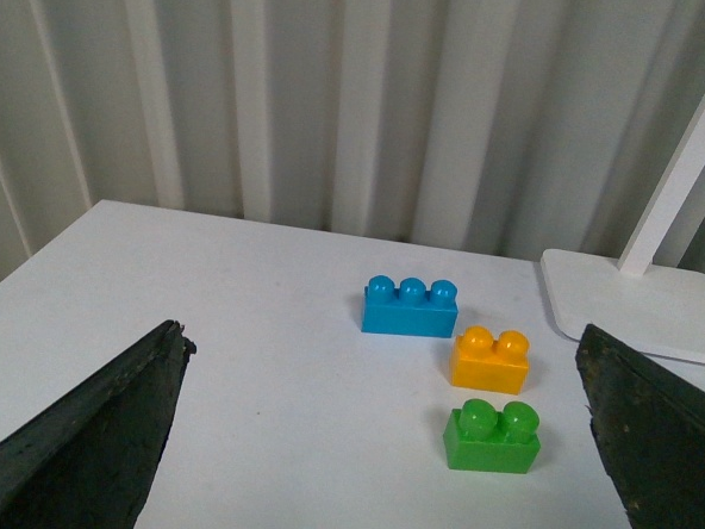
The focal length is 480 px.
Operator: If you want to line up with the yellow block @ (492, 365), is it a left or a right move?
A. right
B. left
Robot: A
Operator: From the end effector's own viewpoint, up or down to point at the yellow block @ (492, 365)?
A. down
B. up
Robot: A
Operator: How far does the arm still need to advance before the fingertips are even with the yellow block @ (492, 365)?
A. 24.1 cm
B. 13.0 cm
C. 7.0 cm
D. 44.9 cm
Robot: A
